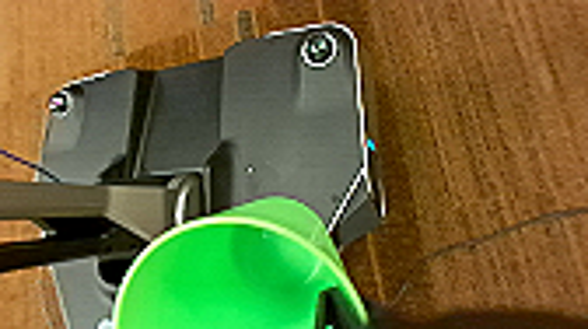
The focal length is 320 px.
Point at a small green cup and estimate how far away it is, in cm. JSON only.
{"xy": [236, 271], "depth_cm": 18.0}
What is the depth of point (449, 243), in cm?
65.6
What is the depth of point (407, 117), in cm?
70.2
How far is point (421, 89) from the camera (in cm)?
70.1
